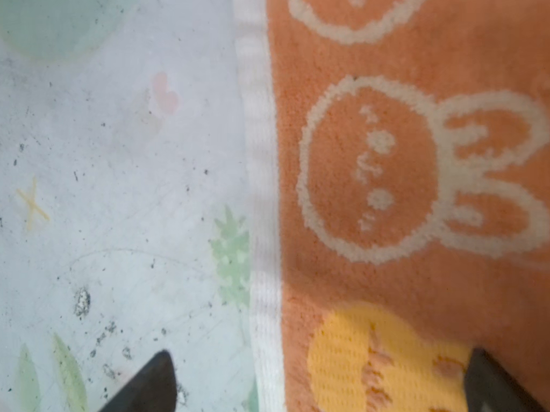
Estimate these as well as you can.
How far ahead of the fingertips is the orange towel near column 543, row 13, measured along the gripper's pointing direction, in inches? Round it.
1 in.
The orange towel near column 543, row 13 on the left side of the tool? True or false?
False.
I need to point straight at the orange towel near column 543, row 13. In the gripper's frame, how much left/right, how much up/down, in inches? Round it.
Right 2 in; up 3 in.
